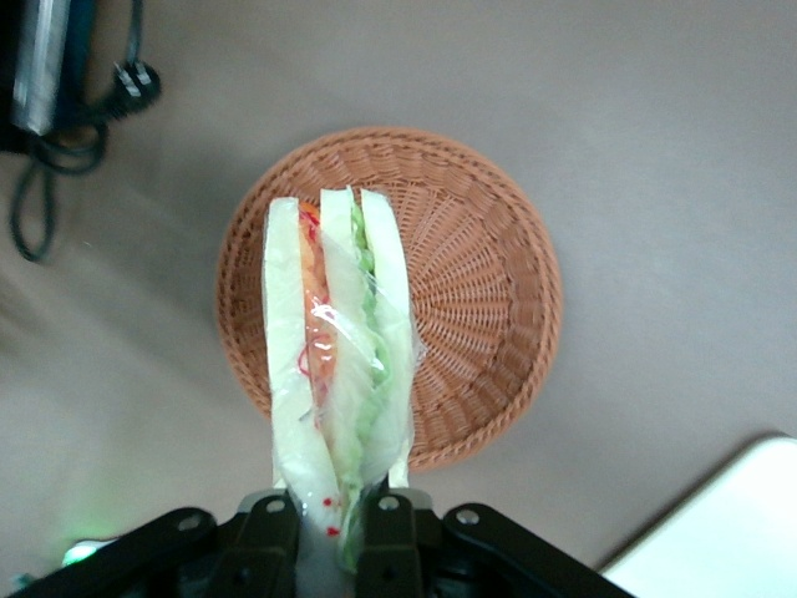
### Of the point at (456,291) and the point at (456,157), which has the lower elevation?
The point at (456,291)

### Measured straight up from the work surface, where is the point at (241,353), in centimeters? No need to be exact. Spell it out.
Five centimetres

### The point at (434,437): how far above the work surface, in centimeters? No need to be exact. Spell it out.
Four centimetres

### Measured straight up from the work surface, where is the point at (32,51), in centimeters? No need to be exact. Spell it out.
Ten centimetres

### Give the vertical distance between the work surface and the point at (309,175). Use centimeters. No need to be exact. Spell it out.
Four centimetres

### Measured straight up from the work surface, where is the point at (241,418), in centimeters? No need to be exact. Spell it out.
Zero centimetres

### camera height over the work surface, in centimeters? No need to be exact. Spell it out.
Forty-four centimetres

